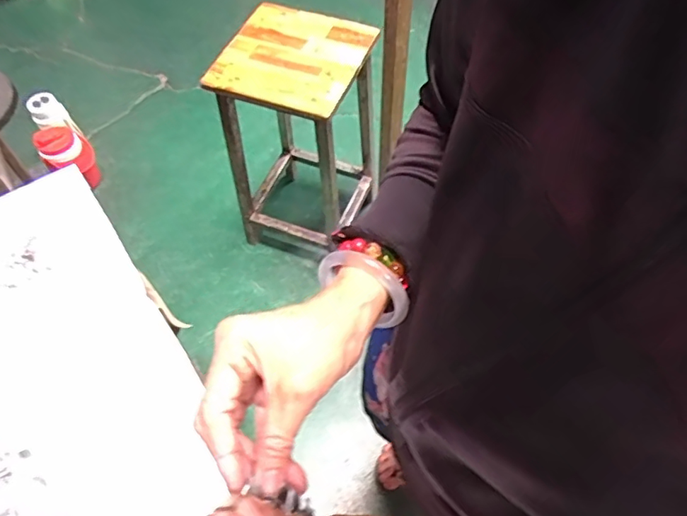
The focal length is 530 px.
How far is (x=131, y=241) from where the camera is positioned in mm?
1590

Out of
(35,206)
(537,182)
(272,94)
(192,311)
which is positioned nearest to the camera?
(537,182)

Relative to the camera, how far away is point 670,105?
7.05 inches

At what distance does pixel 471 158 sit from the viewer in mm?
277

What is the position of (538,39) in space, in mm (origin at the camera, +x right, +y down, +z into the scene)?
(81, -90, 214)

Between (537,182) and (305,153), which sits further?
(305,153)

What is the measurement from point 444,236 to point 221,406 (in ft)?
0.495

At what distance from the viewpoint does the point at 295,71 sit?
3.605 feet

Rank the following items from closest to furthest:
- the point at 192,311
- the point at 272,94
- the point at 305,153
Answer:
the point at 272,94 → the point at 192,311 → the point at 305,153

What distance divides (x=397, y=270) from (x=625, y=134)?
0.161 metres

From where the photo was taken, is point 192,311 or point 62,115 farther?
point 62,115

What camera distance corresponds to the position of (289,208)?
5.432 feet

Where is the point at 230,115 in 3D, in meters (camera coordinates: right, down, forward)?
(-0.249, -0.315, 1.162)

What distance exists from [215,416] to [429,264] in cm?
14.4

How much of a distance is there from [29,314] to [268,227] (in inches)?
37.02

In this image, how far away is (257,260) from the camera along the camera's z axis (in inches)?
61.07

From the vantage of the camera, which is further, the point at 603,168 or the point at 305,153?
the point at 305,153

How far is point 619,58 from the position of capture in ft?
0.632

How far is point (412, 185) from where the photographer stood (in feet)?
1.186

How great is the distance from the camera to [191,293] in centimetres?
148.8

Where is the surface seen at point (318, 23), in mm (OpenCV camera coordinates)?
(-55, -528, 1177)

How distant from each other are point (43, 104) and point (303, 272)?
93.5 cm

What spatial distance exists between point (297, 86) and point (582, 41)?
36.77 inches
